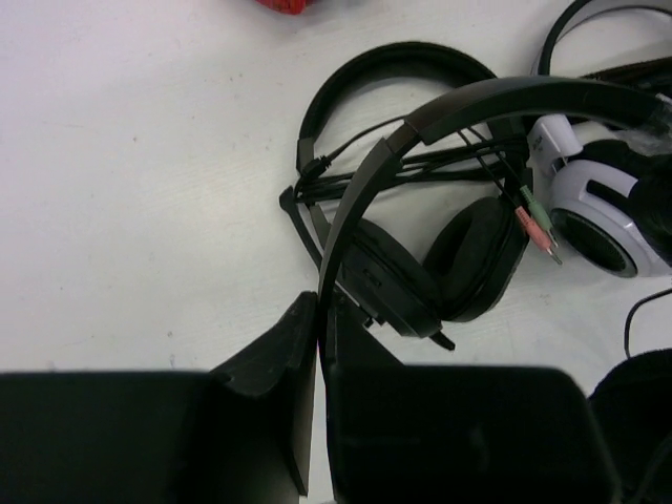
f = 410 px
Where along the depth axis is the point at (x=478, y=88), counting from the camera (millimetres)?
Somewhere near 103 mm.
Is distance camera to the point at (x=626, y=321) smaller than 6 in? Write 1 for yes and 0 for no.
0
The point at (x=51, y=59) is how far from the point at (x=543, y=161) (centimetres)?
I'd say 36.9 cm.
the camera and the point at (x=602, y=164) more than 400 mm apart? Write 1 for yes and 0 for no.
0
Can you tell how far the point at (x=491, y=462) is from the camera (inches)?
About 1.1 in from the camera.
